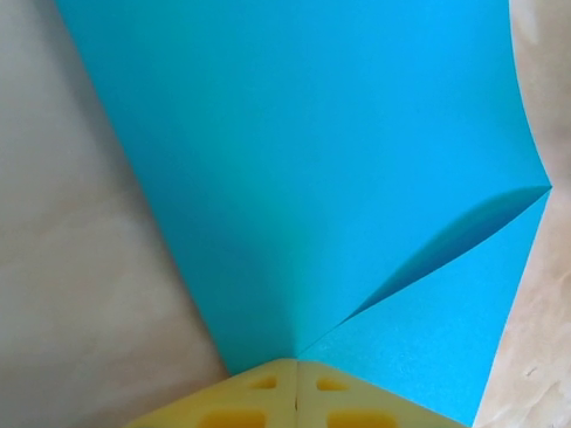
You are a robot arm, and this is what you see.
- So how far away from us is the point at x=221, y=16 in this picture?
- approx. 7.3 cm
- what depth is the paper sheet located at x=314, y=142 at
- approx. 8.7 cm
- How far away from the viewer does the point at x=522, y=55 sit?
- approx. 11.3 cm
